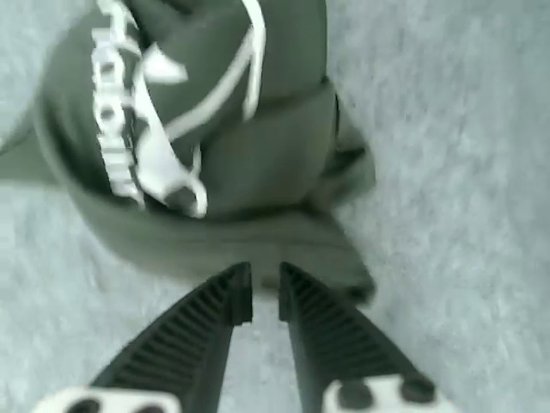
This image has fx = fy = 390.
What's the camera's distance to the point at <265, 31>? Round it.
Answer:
about 15 cm
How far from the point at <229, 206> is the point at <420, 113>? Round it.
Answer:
about 11 cm
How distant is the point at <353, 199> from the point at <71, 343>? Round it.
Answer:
about 19 cm
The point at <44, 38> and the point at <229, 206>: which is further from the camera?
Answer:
the point at <44, 38>
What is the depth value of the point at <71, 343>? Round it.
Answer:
about 24 cm
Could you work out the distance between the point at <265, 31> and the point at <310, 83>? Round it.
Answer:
about 3 cm
